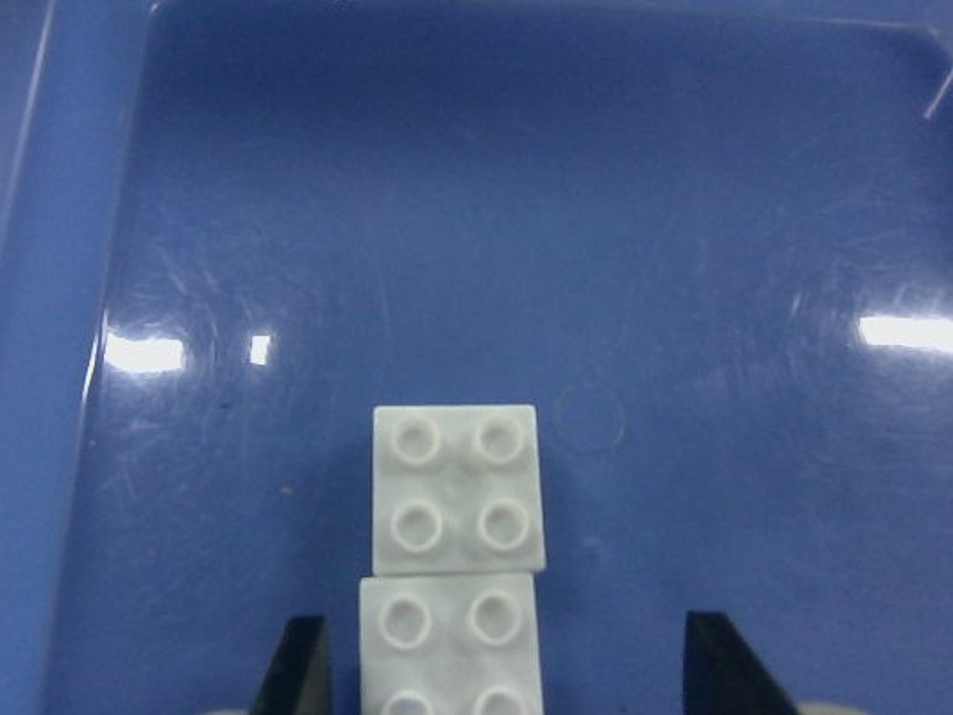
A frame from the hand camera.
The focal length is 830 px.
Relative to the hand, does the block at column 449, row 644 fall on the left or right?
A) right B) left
B
